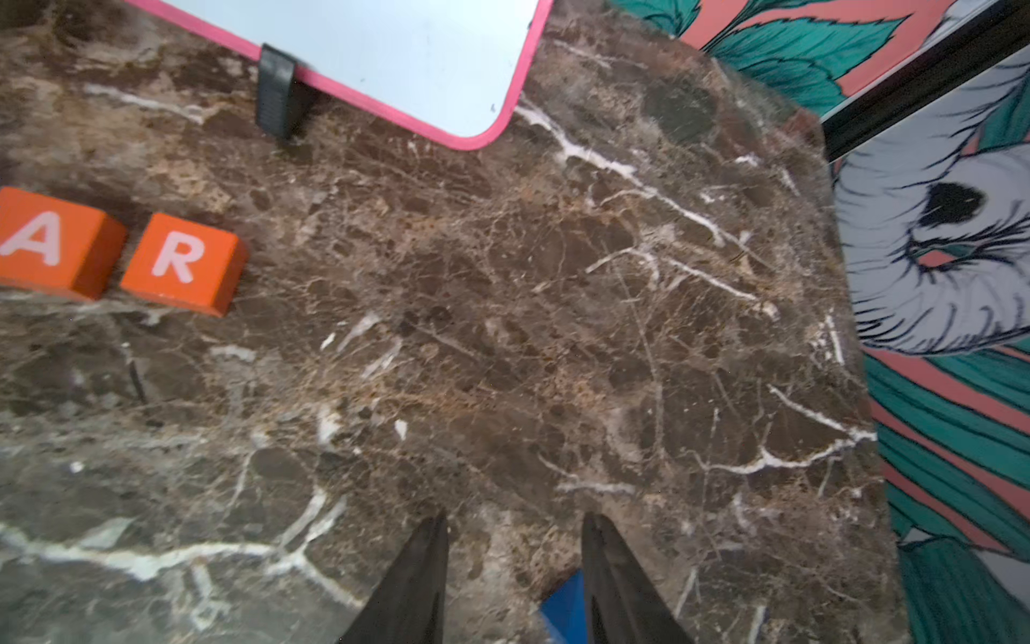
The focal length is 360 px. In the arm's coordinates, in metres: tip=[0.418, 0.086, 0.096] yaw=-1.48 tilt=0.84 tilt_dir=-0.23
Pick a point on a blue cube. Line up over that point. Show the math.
Blue cube: pixel (564, 607)
Spot straight below the gripper: (452, 502)
Error right in the image ≈ 0.057 m
Error up in the image ≈ -0.044 m
Image right, in the arm's axes = (cos(yaw), sin(yaw)) = (cos(-1.48), sin(-1.48)) = (0.091, -0.996)
Image up, in the arm's axes = (-sin(yaw), cos(yaw)) = (0.996, 0.091)
Move = error right × image right + error up × image up = 0.057 × (0.091, -0.996) + (-0.044) × (0.996, 0.091) = (-0.039, -0.061) m
Target = tip + move = (0.418, 0.086) + (-0.039, -0.061) = (0.379, 0.025) m
Length of the move = √((-0.039)² + (-0.061)²) = 0.072 m
Lined up to begin with (within 0.02 m)? 0.072 ≥ 0.02, so no
